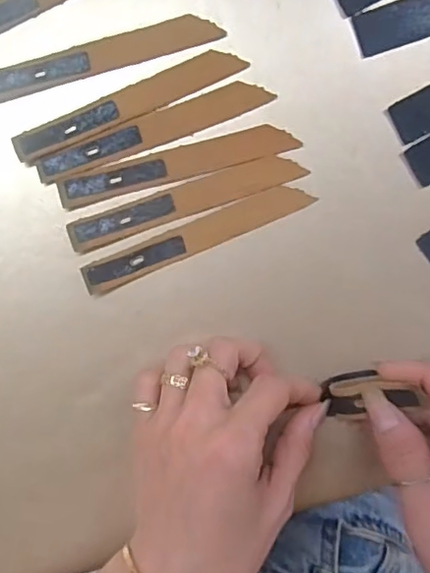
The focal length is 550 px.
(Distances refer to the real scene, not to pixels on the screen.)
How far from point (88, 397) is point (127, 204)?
0.346 ft

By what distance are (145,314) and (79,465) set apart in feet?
0.293

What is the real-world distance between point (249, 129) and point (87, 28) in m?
0.100

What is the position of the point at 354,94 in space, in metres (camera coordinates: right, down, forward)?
(0.072, -0.100, 0.296)

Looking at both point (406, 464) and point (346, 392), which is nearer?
point (406, 464)

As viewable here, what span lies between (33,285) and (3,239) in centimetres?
3.0

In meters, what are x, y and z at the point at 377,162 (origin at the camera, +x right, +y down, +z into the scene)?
(0.084, -0.065, 0.301)

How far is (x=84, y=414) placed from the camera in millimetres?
295

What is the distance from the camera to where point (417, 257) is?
30.7 centimetres

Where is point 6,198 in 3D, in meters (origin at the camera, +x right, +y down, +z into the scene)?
(-0.111, -0.047, 0.283)

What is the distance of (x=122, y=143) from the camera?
0.937 ft

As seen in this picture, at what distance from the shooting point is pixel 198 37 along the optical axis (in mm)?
285

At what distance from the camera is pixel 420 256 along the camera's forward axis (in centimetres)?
30.7

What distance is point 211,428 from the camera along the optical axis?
9.86 inches

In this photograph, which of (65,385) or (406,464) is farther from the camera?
(65,385)

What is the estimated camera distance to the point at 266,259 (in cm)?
29.9

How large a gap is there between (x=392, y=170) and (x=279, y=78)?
0.250ft

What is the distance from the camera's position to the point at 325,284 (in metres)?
0.305

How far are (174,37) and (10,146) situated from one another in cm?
10.3

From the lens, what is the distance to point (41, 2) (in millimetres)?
274
